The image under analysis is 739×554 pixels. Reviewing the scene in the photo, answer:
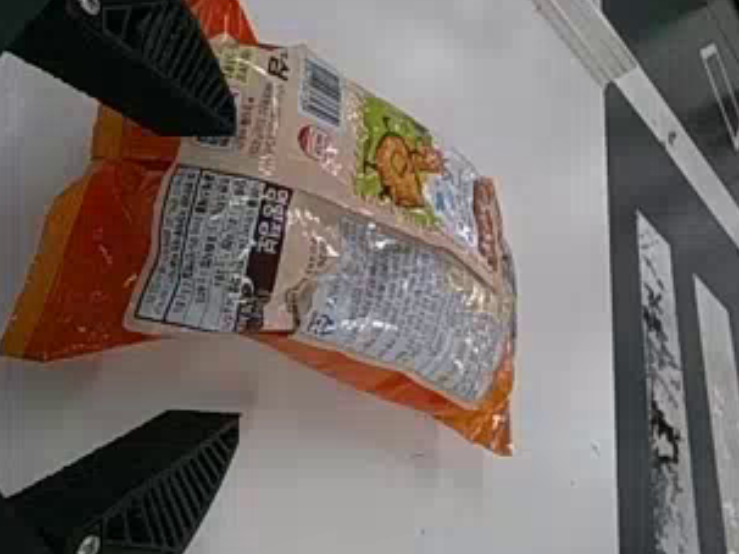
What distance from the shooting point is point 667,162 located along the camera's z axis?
10.505ft

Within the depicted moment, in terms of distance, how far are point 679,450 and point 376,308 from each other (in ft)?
8.349

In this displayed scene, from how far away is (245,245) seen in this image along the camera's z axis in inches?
7.13

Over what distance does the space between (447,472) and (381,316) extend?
0.131 m

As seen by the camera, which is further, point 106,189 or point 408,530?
point 408,530

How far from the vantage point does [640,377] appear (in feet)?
7.047

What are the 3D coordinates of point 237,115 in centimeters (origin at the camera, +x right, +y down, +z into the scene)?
(-4.5, -5.6, 19.1)

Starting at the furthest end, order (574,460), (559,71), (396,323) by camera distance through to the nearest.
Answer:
(559,71) > (574,460) > (396,323)

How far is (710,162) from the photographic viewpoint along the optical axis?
4.054 meters

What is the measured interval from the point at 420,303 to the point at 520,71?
35.7 cm

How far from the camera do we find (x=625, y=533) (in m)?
1.762

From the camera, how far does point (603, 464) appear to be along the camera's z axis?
1.296 ft

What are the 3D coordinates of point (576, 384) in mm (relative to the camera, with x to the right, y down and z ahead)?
(163, 85, 401)

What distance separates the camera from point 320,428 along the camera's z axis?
0.252m

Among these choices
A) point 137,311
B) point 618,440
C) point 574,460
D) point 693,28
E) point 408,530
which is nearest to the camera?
point 137,311

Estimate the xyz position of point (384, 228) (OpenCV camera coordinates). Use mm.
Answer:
(6, -19, 211)

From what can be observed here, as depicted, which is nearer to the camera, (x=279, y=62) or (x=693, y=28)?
(x=279, y=62)

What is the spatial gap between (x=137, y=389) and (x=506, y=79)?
39.5 centimetres

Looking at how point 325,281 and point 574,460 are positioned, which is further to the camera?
point 574,460

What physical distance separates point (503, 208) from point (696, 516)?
8.044ft

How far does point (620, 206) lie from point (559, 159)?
89.90 inches

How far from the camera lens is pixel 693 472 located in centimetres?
224.9

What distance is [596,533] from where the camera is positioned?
366mm
